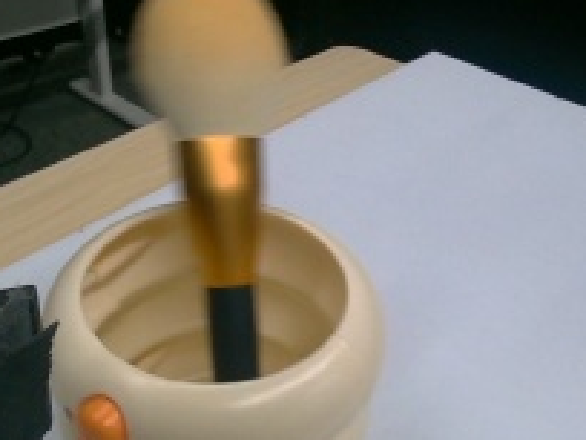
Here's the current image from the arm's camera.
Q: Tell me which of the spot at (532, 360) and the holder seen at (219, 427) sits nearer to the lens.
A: The holder seen at (219, 427).
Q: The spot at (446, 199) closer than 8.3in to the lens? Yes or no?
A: No.
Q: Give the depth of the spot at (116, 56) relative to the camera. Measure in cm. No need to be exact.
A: Around 214cm.
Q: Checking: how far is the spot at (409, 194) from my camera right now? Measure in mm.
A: Around 408mm.
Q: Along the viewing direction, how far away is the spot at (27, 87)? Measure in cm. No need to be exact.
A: Around 193cm.
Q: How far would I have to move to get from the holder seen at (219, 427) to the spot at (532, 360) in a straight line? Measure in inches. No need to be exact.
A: Around 8in.
